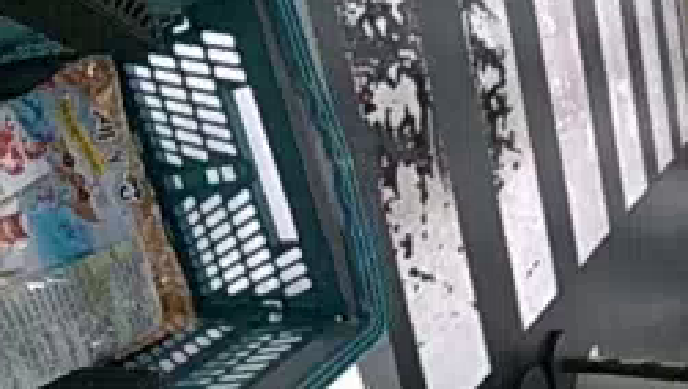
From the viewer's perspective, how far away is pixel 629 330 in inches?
140.70

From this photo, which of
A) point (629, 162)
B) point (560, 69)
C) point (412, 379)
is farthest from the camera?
point (629, 162)

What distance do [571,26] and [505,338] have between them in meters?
1.78

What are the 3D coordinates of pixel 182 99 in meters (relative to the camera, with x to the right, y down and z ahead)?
(-0.092, -0.054, 0.350)

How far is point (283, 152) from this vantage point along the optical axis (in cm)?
30.8

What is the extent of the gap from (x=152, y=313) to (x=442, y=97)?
73.18 inches

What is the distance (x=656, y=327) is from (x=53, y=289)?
14.854 feet

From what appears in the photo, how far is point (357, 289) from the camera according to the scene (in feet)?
1.01

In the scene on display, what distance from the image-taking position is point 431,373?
6.321 ft

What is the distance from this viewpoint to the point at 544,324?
8.592 ft

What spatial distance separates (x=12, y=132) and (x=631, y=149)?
411.7 cm

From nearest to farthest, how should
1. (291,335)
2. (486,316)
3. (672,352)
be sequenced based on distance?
(291,335) < (486,316) < (672,352)

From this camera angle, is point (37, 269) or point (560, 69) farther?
point (560, 69)

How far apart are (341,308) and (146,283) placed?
112 mm

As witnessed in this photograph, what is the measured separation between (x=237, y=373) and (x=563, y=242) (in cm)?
278.7

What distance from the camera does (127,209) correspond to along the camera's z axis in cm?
33.2

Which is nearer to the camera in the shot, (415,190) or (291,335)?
(291,335)

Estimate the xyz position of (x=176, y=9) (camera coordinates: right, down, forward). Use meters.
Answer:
(-0.084, -0.093, 0.307)

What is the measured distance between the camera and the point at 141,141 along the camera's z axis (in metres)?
0.39

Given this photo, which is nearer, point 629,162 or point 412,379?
point 412,379

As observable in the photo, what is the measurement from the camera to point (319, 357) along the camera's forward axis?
0.946 ft

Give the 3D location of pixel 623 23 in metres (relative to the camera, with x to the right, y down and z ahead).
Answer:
(1.866, -1.144, 3.874)

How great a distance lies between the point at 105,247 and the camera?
32.0 centimetres
